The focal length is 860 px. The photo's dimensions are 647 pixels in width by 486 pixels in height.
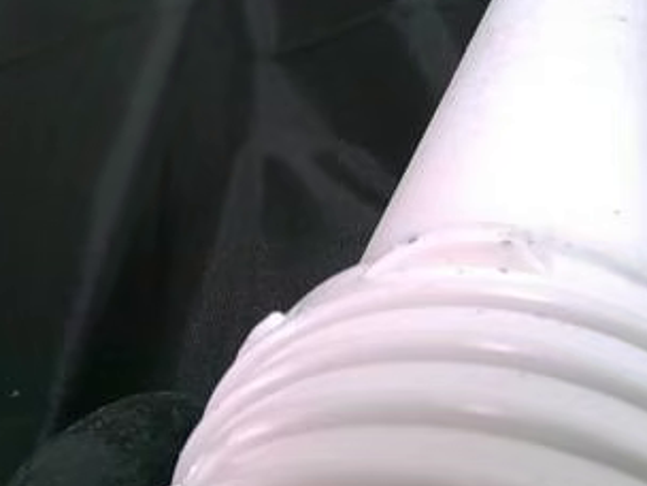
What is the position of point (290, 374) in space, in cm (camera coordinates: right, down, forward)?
(-0.2, 0.9, 6.0)

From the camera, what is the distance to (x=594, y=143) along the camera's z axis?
0.299 ft

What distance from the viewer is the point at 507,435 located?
5.2 centimetres

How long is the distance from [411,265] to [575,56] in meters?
0.054

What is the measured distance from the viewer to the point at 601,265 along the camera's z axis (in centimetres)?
6.7

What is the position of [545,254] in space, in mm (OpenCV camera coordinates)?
(17, 1, 65)

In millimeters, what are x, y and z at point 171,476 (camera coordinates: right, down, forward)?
(-13, 19, 70)

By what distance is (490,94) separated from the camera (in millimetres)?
102

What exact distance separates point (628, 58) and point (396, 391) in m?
0.075

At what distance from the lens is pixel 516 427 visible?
0.169 ft

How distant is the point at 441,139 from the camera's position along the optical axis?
9.8cm

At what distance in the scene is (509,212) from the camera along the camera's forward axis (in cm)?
7.8

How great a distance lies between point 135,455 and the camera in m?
0.070

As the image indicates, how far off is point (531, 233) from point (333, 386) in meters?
0.025

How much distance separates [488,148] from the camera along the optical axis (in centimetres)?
9.1
